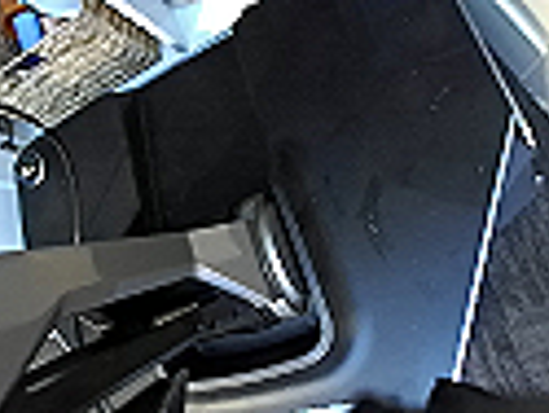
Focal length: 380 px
Question: From where the camera stands, is the surface at (397, 173) or the surface at (494, 296) closer? Answer in a sentence.
Answer: Of the surface at (397, 173) and the surface at (494, 296), the lower depth value goes to the surface at (397, 173).

Question: quick q: the surface at (419, 32) farther from cam than the surface at (59, 90)? True or false?
Answer: False.

Question: farther from camera: the surface at (274, 41) than the surface at (432, 63)? True or false?
Answer: True.

Question: What is the depth value of the surface at (366, 292)? Answer in a sentence.
Answer: The z-distance from the camera to the surface at (366, 292) is 390 mm.

Question: How far is the surface at (419, 32) located from the surface at (397, 173)? Answer in a sentence.
Answer: distance from the surface at (419, 32) to the surface at (397, 173) is roughly 148 mm

